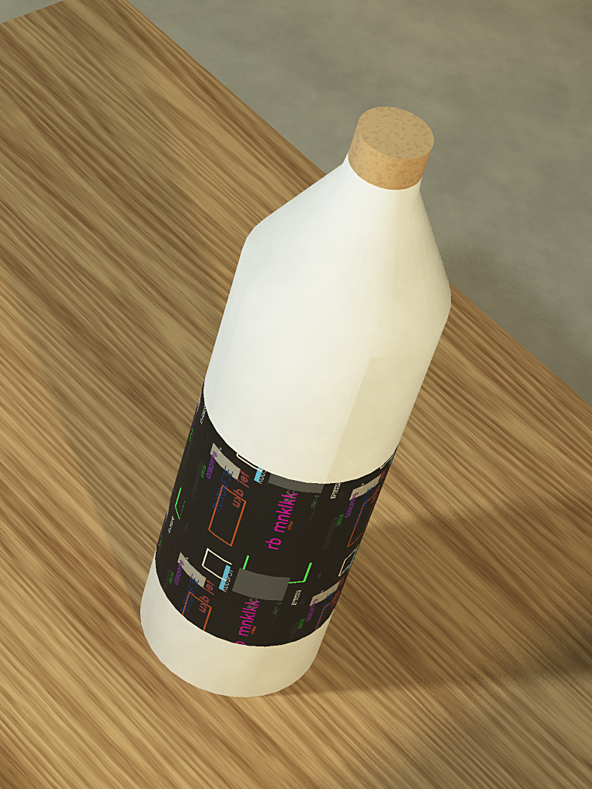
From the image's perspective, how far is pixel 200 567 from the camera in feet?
3.287

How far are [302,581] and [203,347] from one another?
0.790 feet

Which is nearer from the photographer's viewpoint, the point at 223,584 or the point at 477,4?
the point at 223,584

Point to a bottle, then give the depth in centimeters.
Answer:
(299, 418), 91.7 centimeters

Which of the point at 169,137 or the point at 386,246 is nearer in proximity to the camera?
the point at 386,246

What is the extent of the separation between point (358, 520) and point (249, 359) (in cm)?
10.9

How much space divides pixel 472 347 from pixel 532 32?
1320 millimetres

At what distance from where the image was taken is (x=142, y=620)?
42.08 inches

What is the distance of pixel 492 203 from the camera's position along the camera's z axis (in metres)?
2.290

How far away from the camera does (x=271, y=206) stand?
129.4 cm

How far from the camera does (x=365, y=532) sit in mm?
1141

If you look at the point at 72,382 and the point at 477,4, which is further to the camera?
the point at 477,4

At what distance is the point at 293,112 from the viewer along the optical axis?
7.605 feet

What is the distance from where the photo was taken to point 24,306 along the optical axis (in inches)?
47.06

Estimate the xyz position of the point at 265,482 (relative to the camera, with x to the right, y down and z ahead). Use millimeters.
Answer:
(-13, 37, 948)

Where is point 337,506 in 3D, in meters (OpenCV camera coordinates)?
(0.018, 0.048, 0.961)

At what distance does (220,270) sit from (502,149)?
115.0 cm

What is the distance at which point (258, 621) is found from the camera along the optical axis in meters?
1.012
